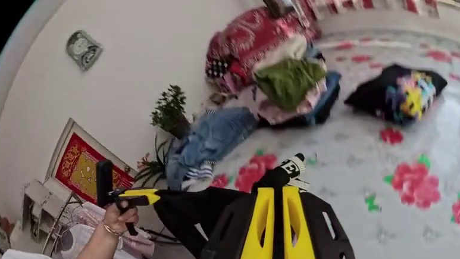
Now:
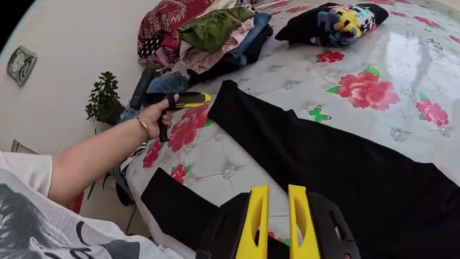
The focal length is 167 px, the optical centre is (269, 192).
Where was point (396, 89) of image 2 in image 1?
[440, 185]
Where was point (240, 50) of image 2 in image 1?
[313, 113]
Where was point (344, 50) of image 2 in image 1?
[404, 130]
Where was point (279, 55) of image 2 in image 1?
[345, 122]
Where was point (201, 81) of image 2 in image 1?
[269, 127]
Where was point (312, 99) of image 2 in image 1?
[369, 185]
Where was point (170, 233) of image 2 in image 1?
out of view
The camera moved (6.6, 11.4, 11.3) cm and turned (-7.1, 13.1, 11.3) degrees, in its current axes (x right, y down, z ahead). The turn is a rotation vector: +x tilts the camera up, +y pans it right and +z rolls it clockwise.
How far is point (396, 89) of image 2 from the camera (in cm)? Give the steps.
In image 1: (440, 185)
Lens distortion: too large to triangulate
Estimated depth ~ 31.2 cm
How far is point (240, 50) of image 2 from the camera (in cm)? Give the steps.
In image 1: (313, 113)
Lens distortion: too large to triangulate
Estimated depth ~ 47.8 cm
